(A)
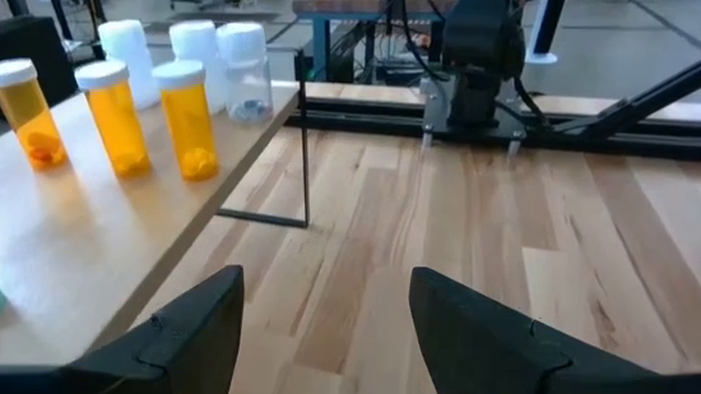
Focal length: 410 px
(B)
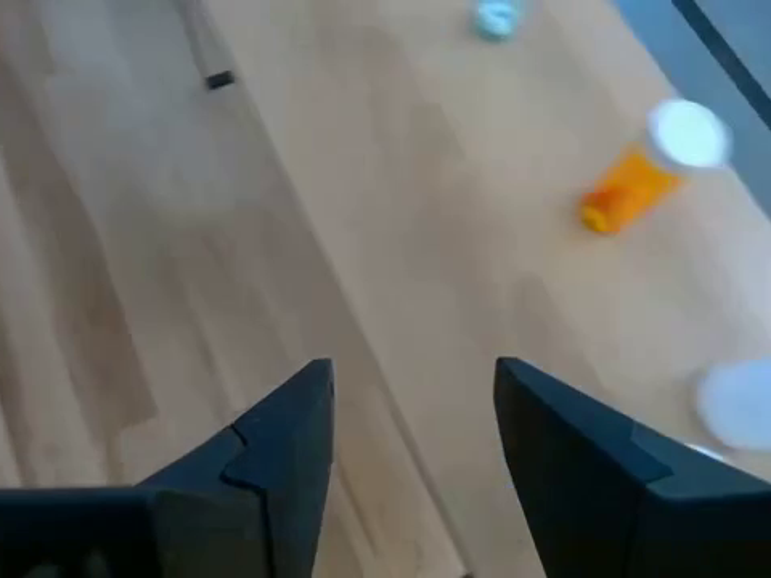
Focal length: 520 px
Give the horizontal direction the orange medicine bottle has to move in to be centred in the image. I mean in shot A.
right

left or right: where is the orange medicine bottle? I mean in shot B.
right

